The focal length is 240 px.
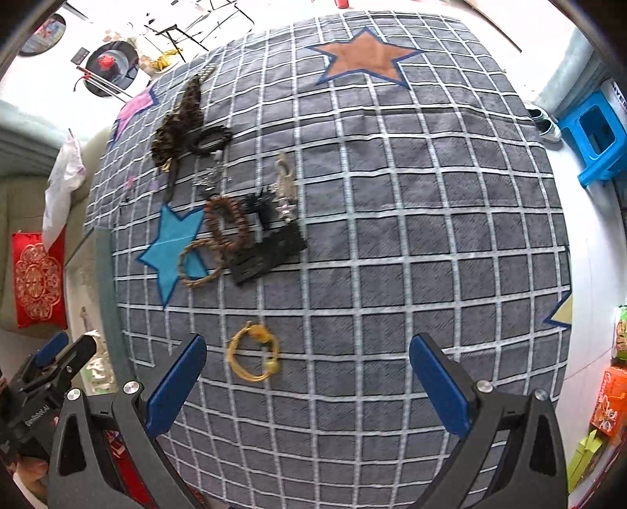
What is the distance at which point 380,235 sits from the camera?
18.9 centimetres

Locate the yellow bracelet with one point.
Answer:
(254,355)

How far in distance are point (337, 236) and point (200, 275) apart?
0.14 m

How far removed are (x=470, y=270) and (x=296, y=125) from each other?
21.5cm

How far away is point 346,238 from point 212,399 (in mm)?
216

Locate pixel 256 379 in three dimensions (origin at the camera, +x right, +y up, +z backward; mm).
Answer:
(-45, -99, -196)

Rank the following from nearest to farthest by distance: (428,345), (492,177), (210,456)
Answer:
(428,345), (492,177), (210,456)

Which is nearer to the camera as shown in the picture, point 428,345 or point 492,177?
point 428,345

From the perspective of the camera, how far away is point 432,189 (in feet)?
0.59

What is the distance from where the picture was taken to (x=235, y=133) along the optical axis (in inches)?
9.37

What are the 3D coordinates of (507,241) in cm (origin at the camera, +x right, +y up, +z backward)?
(17.6, 2.3, -15.7)

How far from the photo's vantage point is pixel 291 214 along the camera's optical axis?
0.675 ft

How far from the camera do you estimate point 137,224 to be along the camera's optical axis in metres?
0.27

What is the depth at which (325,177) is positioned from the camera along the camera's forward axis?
20.4cm

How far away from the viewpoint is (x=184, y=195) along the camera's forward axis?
0.819 ft

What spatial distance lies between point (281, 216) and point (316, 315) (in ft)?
0.29

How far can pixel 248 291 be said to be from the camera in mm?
216

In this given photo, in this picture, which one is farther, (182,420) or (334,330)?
(182,420)
